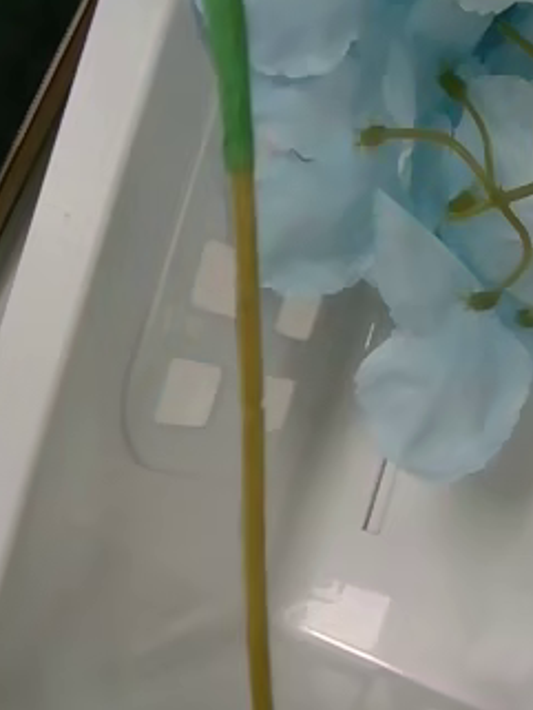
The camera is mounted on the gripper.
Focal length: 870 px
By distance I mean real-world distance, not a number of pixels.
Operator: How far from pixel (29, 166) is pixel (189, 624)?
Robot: 158 mm
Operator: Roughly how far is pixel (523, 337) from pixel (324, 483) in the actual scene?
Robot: 75 mm
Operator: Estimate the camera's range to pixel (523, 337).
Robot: 192 mm
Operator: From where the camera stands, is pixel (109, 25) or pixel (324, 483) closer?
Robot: pixel (109, 25)
